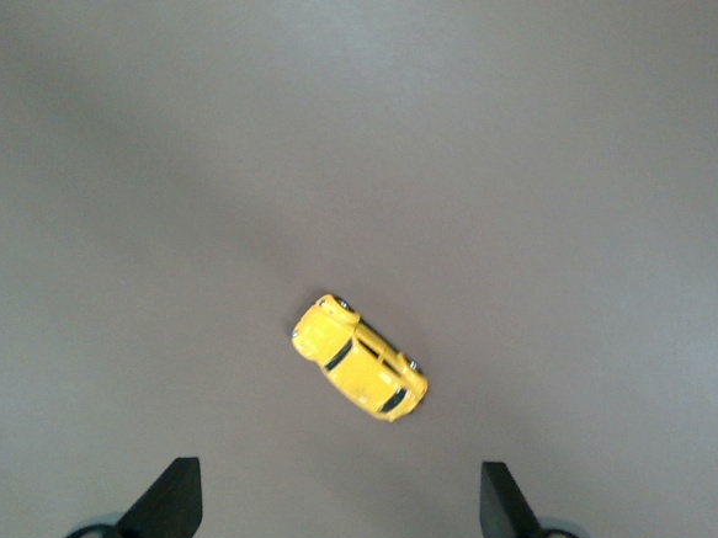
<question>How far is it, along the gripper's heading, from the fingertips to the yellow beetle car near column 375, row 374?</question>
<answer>Around 16.3 cm</answer>
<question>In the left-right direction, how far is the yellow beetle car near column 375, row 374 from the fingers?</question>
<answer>Right by 1.2 cm</answer>
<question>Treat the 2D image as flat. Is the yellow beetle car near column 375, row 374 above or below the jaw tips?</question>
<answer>Above</answer>
